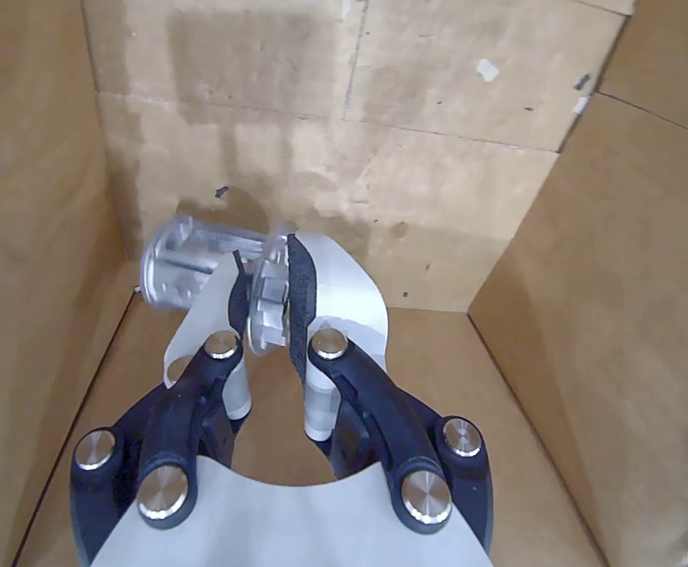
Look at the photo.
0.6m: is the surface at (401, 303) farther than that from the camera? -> no
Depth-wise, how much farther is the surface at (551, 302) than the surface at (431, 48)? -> 0.041m
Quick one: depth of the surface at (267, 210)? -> 0.185m
